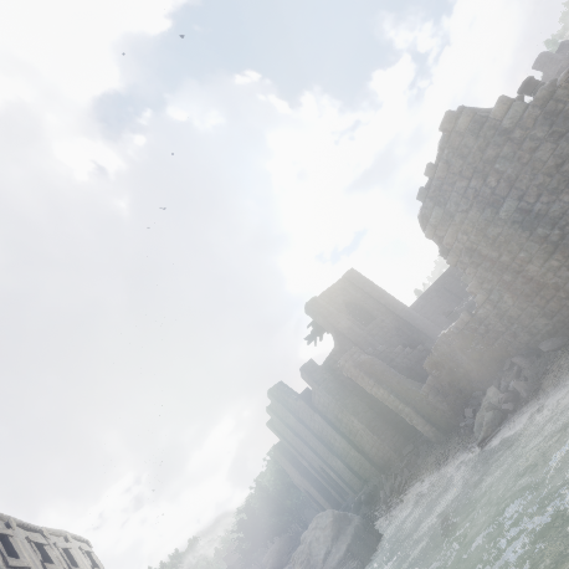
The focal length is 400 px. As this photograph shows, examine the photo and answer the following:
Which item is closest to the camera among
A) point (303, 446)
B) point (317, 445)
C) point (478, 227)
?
point (478, 227)

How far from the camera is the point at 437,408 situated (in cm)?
2165

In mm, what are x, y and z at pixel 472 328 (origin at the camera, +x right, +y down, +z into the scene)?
(7811, 1966, 17231)

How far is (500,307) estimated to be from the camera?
15841mm

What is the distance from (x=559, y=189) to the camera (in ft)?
41.4

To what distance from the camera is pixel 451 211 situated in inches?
605

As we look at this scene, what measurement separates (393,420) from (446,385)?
888 centimetres

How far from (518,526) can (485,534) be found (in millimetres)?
1650

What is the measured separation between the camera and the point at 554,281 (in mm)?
13970

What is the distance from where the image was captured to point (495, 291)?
616 inches

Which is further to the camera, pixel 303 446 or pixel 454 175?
pixel 303 446

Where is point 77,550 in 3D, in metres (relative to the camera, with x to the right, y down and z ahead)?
(-8.69, 11.22, 15.16)

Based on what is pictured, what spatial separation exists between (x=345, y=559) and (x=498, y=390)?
14112 mm

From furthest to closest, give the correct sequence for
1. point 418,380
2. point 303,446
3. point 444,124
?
point 303,446 > point 418,380 > point 444,124

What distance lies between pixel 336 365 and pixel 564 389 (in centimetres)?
1872

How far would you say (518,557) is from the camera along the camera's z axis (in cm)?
824

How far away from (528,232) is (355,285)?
21727 millimetres

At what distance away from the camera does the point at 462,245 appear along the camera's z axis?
1568 centimetres

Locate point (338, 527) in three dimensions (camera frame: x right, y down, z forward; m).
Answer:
(3.37, 15.50, 24.29)

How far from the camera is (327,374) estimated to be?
2952 cm

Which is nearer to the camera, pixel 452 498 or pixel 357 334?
pixel 452 498

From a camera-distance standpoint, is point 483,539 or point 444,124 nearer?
point 483,539

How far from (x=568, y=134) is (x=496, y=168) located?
2015 millimetres
